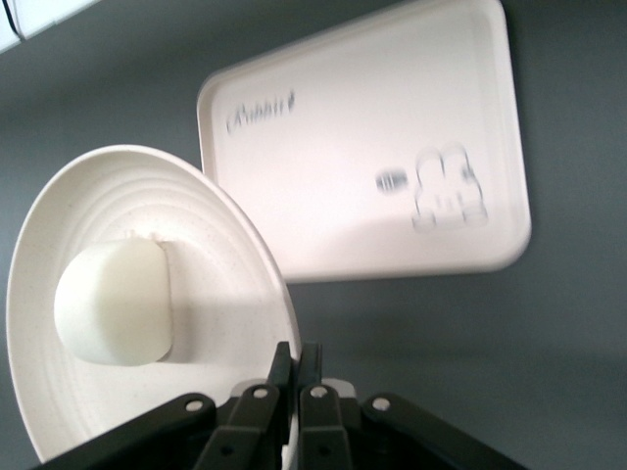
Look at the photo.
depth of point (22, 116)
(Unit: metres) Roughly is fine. 0.57 m
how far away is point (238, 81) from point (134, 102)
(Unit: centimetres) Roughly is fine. 16 cm
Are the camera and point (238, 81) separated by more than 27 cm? Yes
